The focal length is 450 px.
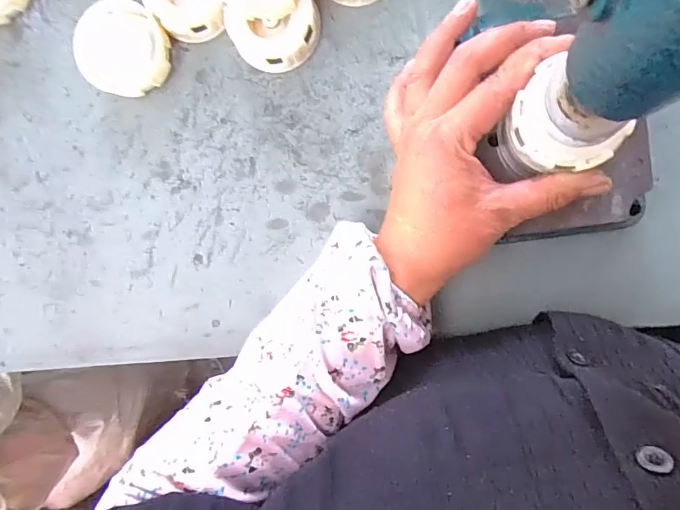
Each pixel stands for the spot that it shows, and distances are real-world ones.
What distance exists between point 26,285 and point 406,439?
326 mm

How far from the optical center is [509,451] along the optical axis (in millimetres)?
178

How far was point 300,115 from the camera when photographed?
335 millimetres

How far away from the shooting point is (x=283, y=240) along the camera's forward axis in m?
0.341

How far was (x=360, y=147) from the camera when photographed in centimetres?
33.0

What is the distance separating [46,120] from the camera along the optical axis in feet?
1.218

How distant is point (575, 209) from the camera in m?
0.275

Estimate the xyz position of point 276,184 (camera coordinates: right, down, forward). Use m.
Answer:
(-0.046, -0.052, 0.340)

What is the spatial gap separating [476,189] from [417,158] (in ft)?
0.122

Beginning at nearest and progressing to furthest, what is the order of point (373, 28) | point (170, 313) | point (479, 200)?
point (479, 200), point (373, 28), point (170, 313)

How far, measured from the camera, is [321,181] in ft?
1.097

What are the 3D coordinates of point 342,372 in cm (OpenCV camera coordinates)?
(0.3, 6.8, 26.5)

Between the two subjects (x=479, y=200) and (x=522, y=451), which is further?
(x=479, y=200)

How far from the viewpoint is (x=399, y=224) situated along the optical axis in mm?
263

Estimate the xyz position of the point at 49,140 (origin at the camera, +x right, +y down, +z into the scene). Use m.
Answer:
(-0.223, -0.089, 0.370)

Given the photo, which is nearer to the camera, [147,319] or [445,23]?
[445,23]

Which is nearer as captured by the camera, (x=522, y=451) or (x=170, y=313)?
(x=522, y=451)

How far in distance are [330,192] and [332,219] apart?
0.066ft

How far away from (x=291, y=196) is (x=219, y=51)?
11.9cm

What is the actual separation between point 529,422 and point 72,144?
372mm

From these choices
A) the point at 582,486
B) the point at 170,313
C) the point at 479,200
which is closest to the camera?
the point at 582,486

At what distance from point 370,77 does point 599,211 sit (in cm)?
17.9

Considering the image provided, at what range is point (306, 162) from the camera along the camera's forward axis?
33.6 cm
